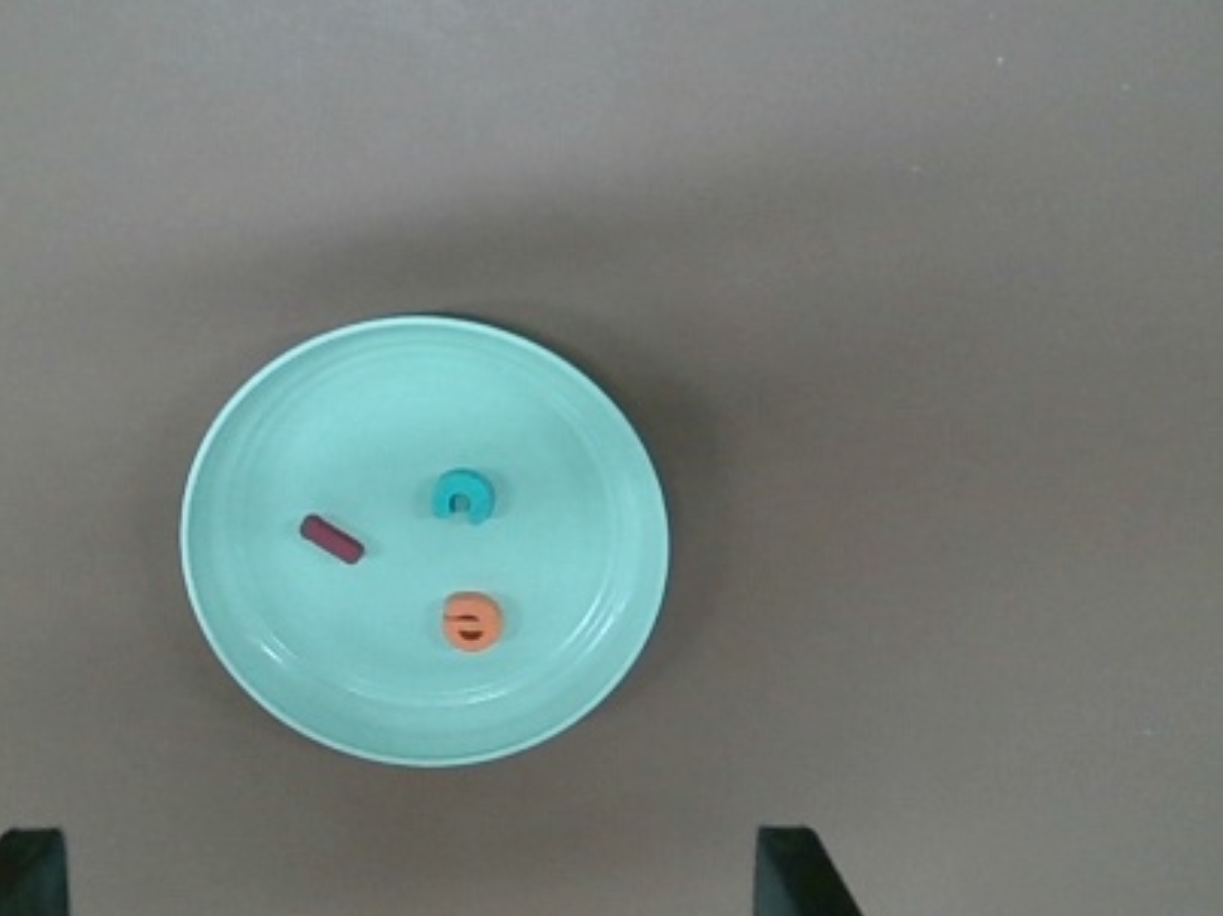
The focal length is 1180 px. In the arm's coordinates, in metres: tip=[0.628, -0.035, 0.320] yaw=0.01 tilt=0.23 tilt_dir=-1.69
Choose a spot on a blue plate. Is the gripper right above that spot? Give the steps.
Blue plate: pixel (347, 429)
Going straight down, the gripper lands at: (484, 326)
Gap right in the image ~ -0.057 m
Gap up in the image ~ -0.046 m
Image right, in the arm's axes = (cos(yaw), sin(yaw)) = (cos(0.01), sin(0.01)) = (1.000, 0.010)
Image up, in the arm's axes = (-sin(yaw), cos(yaw)) = (-0.010, 1.000)
Move = gap right * image right + gap up * image up = -0.057 * (1.000, 0.010) + (-0.046) * (-0.010, 1.000) = (-0.057, -0.047) m
New position = tip + move = (0.628, -0.035) + (-0.057, -0.047) = (0.571, -0.082) m
Length of the move = sqrt((-0.057)**2 + (-0.047)**2) = 0.074 m
Lined up (within 0.02 m)? 0.074 >= 0.02, so no
